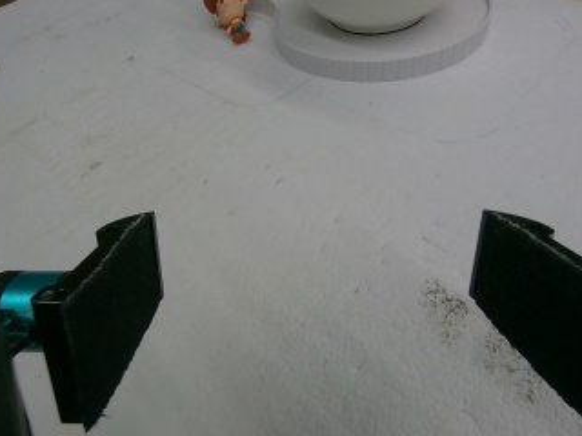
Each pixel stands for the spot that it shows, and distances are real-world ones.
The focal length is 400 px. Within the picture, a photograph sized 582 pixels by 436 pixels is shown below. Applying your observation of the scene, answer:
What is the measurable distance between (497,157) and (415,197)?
0.053m

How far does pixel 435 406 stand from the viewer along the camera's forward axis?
0.463ft

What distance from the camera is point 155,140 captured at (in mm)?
261

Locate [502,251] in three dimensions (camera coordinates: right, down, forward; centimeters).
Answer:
(4.7, 0.7, 9.0)

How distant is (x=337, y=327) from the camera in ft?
0.538

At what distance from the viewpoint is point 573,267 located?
2.84 inches

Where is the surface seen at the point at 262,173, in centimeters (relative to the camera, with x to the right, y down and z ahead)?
(-1.7, -2.6, 22.9)

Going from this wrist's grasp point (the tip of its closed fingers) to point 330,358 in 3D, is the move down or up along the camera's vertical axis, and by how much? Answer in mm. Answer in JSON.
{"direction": "down", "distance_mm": 49}

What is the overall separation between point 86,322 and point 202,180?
0.554 ft

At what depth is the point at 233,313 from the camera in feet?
0.568

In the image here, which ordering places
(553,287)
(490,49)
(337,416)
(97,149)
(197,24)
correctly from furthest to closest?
1. (197,24)
2. (490,49)
3. (97,149)
4. (337,416)
5. (553,287)

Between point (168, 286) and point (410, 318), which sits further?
point (168, 286)

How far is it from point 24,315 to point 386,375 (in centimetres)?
12.4

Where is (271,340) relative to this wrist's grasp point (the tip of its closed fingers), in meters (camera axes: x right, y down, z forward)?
(-0.012, 0.044, 0.050)

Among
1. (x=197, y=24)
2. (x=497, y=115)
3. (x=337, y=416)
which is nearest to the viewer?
(x=337, y=416)

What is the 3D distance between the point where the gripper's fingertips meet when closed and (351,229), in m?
0.087

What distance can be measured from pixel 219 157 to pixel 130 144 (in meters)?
0.068

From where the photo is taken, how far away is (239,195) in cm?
21.9

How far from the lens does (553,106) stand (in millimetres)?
239

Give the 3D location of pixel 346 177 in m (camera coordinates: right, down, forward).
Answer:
(0.030, -0.023, 0.220)

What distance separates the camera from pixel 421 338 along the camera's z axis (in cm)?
15.7

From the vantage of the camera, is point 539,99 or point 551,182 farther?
point 539,99

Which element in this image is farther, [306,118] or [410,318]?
[306,118]

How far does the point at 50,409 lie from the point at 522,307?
0.171m

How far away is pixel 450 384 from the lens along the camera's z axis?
145 mm

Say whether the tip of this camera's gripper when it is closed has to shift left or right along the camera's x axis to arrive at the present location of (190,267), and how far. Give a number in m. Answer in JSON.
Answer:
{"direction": "left", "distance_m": 0.053}

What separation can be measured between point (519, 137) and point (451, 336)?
13.1 cm
